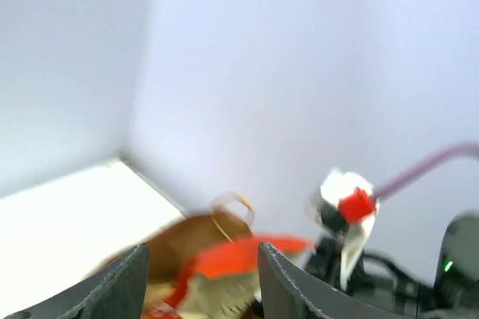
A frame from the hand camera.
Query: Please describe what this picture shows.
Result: The picture shows two dark gripper fingers in front of a brown bag-like object with a looped handle and a bright red-orange item, with a white surface, pale walls and some dark equipment around them.
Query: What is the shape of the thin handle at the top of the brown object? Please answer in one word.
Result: Loop
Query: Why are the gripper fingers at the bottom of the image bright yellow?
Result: They are dark, not yellow.
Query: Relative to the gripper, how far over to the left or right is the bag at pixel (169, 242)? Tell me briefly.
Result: Roughly 64 mm to the left.
